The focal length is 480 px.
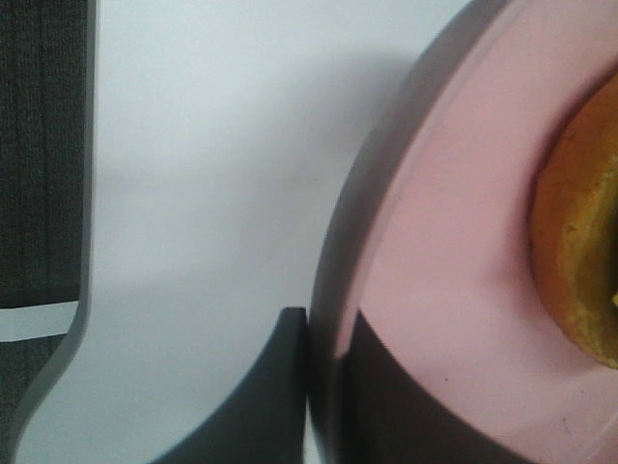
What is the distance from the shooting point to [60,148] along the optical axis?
0.672 meters

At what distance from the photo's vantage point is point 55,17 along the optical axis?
2.070 ft

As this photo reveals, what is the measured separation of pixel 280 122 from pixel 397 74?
67 millimetres

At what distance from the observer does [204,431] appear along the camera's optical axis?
66mm

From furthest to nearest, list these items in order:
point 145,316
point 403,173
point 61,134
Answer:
point 61,134 > point 145,316 > point 403,173

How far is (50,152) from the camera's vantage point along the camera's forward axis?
2.190 ft

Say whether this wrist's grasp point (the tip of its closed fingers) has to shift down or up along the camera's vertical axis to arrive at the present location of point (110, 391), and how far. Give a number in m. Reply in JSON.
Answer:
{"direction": "down", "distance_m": 0.040}

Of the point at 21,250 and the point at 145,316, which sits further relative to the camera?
the point at 21,250

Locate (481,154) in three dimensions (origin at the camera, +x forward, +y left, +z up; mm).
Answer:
(125, -44, 15)

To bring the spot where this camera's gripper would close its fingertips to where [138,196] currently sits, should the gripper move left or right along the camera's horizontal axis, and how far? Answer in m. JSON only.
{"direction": "left", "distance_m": 0.066}

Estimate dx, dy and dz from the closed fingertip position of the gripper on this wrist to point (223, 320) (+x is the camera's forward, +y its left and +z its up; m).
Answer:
(0.099, 0.039, -0.017)

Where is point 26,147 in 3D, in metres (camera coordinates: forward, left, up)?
(0.651, 0.377, 0.089)

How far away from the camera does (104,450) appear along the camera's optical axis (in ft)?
0.655

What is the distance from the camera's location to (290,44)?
0.666ft

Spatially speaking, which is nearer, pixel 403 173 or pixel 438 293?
pixel 403 173

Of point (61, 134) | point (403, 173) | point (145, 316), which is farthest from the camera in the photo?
point (61, 134)

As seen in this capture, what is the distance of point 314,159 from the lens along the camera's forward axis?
0.224m

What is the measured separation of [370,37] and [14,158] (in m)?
0.594

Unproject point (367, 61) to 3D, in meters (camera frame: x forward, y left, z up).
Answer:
(0.225, -0.027, 0.071)

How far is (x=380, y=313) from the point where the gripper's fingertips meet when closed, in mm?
19

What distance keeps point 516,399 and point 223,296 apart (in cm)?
12.3

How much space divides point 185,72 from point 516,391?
15.8cm

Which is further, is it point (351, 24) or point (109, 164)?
point (351, 24)

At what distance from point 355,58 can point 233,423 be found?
18.7 cm

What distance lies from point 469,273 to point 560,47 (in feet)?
0.205

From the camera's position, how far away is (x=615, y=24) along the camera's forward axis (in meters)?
0.124

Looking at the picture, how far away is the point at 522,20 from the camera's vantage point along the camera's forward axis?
0.363ft
